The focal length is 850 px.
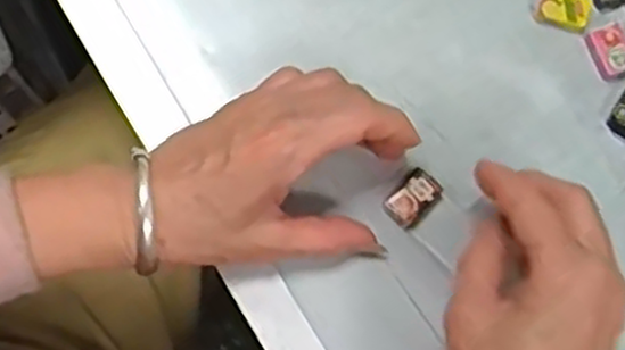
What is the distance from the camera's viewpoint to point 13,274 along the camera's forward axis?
0.348m

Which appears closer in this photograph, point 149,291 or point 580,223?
point 580,223

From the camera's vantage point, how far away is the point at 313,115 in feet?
1.189

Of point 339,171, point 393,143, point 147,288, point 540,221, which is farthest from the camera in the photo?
point 147,288

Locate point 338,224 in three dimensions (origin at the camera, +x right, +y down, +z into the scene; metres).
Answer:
(0.012, 0.023, 0.392)

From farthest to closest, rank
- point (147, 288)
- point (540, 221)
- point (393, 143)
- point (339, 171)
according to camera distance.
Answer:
point (147, 288)
point (339, 171)
point (393, 143)
point (540, 221)

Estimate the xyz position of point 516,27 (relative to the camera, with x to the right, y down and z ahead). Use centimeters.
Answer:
(10.5, -7.6, 43.8)

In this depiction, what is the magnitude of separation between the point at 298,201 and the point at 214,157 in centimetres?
6.8

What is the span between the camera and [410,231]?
41.7 centimetres

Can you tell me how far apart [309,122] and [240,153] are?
0.032 metres

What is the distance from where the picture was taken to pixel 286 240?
380 mm

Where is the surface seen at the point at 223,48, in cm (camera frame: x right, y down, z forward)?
(-4.4, -6.3, 42.5)

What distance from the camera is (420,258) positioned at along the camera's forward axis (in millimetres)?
412

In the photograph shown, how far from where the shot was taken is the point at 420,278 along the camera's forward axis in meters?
0.408

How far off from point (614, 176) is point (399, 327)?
0.134 m

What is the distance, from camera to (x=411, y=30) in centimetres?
43.5

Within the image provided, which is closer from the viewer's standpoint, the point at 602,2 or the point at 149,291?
the point at 602,2

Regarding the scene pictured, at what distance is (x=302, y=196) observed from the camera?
0.415m

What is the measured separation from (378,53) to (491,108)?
63 millimetres

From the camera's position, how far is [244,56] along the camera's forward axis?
16.69 inches

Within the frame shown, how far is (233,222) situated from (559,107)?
7.10 inches

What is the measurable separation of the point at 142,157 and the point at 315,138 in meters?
0.078

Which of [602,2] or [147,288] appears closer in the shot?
[602,2]
